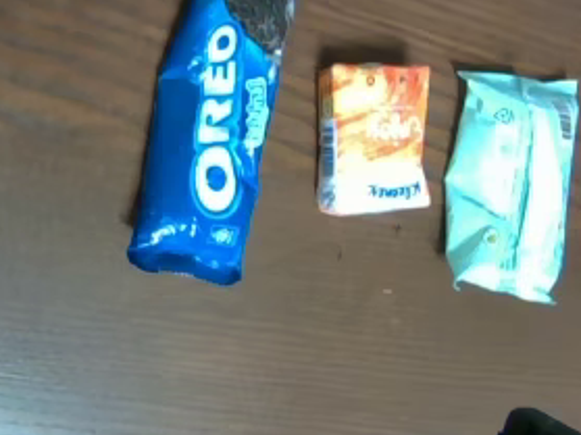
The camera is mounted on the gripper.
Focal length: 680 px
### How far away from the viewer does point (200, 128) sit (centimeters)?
Roughly 30.6 centimeters.

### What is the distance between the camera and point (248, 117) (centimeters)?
It's roughly 31.0 centimeters from the lens.

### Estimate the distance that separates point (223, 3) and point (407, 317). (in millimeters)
It comes to 205 millimeters.

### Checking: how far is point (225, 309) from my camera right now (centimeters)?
It's 35.1 centimeters away.

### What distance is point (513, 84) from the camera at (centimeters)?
39.3 centimeters from the camera.

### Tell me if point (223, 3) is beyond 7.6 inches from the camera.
Yes.

